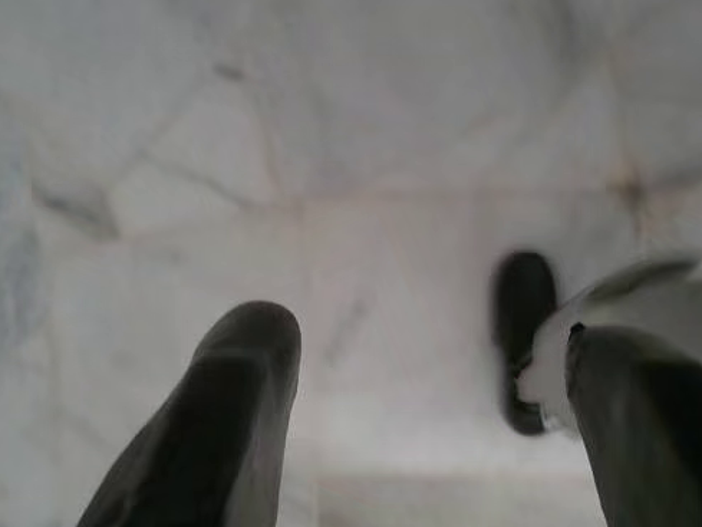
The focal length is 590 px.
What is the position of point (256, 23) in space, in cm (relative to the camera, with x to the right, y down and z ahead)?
(-11.0, -27.7, 69.5)

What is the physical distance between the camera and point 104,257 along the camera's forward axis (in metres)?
0.738

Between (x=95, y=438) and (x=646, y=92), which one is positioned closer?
(x=646, y=92)

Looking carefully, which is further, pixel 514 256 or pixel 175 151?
pixel 175 151

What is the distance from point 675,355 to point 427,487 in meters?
0.638

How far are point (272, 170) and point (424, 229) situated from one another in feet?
0.621

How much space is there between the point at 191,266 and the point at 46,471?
326mm

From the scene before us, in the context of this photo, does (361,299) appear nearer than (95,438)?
Yes

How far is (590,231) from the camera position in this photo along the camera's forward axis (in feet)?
2.076

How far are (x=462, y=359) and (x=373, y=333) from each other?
10.4cm

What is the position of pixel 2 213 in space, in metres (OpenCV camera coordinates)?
(-0.441, -0.063, 0.769)

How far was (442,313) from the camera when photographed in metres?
0.660

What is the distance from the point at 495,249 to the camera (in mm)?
649

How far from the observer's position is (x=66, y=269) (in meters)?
0.748

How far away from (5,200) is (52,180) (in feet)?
0.231

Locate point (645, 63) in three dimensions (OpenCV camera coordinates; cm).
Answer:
(31.3, -21.2, 61.8)

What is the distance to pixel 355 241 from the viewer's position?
676 mm

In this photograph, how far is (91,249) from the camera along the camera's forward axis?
2.433 ft

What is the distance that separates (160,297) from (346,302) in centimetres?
22.9

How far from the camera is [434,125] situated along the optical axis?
65.7 cm

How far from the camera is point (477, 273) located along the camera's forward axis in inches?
25.68
